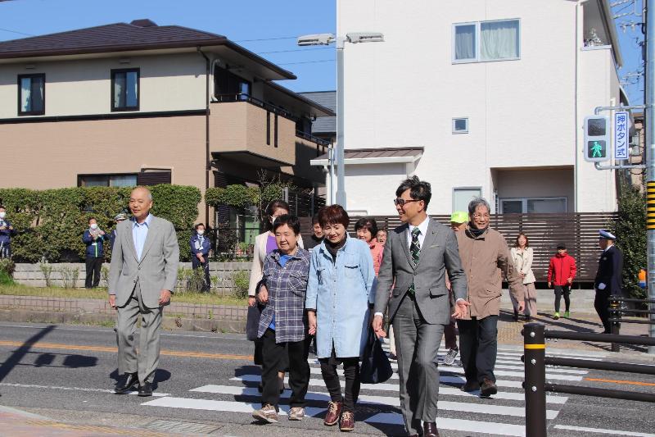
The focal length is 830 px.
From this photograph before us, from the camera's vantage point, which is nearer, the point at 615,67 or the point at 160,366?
the point at 160,366

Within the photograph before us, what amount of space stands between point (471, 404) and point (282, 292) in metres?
2.45

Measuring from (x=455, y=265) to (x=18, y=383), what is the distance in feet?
18.9

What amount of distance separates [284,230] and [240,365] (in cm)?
420

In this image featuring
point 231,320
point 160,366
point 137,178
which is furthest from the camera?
point 137,178

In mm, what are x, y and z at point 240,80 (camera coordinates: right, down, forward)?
(-3225, -5087, 30797)

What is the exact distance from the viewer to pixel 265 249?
8.74 m

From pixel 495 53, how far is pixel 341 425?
19588mm

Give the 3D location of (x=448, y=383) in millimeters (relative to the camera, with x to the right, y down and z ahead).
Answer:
(1460, 1990, 10070)

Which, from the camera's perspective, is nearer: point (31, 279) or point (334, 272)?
point (334, 272)

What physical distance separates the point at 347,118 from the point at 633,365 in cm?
2149

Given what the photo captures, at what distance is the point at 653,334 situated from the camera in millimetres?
13789

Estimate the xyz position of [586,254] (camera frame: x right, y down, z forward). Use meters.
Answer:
(7.12, 0.99, 22.89)

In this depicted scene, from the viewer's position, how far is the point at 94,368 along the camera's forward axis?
1103 cm

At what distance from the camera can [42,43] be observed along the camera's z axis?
30.8 meters

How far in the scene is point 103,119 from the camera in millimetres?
29156

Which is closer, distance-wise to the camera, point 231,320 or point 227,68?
point 231,320

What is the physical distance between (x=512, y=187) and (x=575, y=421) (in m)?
18.5

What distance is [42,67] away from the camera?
3006 cm

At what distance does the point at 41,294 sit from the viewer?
19062 millimetres

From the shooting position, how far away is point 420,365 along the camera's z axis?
6.83 meters

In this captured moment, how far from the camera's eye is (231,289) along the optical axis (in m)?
20.6

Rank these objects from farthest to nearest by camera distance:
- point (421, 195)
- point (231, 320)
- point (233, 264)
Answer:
1. point (233, 264)
2. point (231, 320)
3. point (421, 195)
